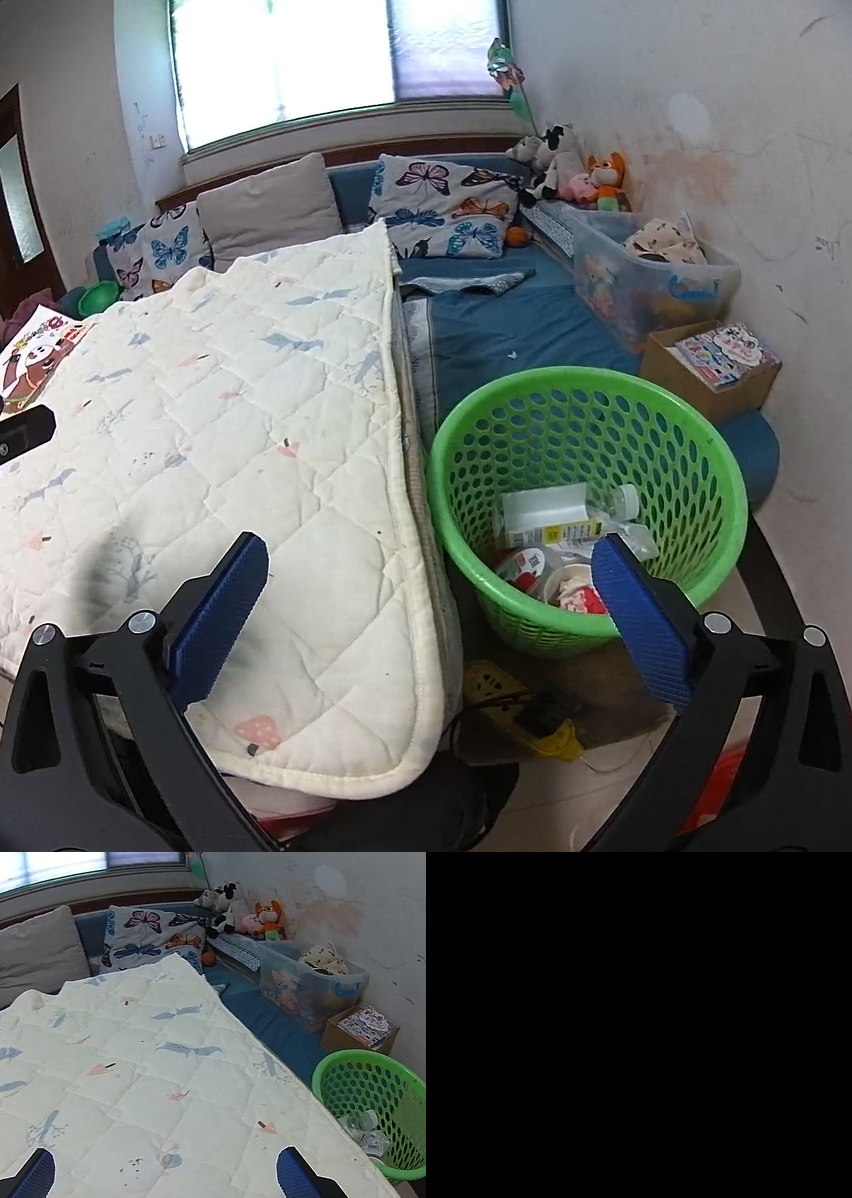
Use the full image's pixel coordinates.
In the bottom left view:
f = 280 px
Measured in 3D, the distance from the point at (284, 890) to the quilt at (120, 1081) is 139.6 centimeters.
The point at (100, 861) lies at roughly 195.2 centimeters from the camera.
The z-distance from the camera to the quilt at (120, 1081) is 32.4 centimeters.
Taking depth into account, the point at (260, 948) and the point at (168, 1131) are 105.7 centimeters apart.
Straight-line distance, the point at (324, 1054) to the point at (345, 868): 79.8 centimeters.
